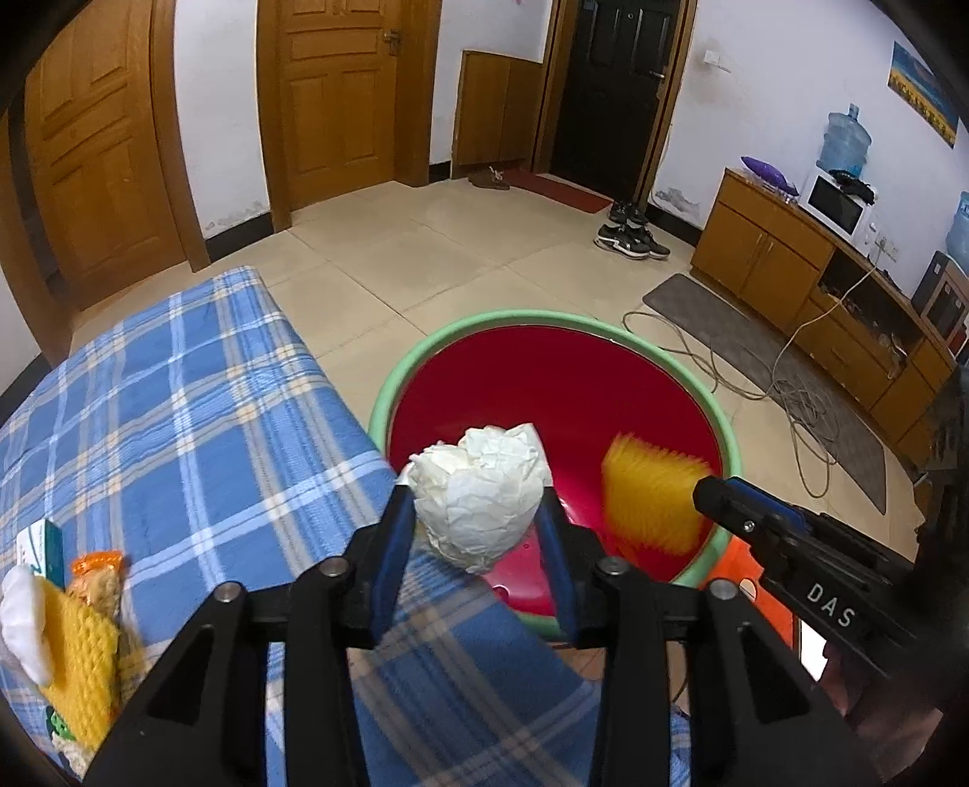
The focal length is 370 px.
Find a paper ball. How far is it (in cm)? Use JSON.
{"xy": [479, 491], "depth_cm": 10.1}
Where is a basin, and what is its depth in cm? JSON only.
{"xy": [724, 436], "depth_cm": 21.1}
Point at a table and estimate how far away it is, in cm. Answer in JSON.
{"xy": [182, 412], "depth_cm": 18.4}
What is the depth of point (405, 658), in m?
0.12
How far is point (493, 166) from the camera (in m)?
2.19
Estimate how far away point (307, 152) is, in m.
1.48
